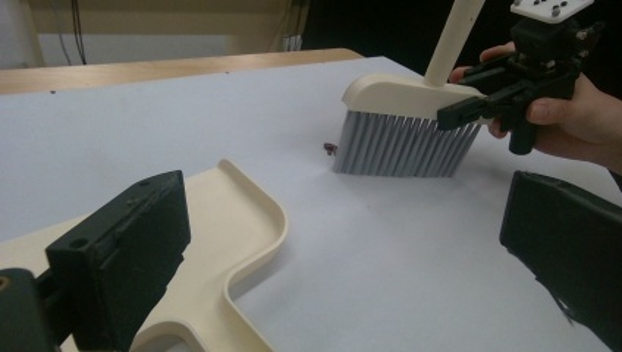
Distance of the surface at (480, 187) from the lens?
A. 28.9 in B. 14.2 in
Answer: B. 14.2 in
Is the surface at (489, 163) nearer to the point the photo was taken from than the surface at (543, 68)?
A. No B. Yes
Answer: A. No
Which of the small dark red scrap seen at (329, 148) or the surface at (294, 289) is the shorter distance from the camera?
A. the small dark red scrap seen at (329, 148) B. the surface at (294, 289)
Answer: B. the surface at (294, 289)
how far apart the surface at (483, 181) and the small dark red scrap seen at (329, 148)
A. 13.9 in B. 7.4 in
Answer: B. 7.4 in
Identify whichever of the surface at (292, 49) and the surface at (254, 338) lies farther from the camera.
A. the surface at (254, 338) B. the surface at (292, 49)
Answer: B. the surface at (292, 49)
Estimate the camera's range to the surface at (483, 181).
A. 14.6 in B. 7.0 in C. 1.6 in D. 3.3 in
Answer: A. 14.6 in
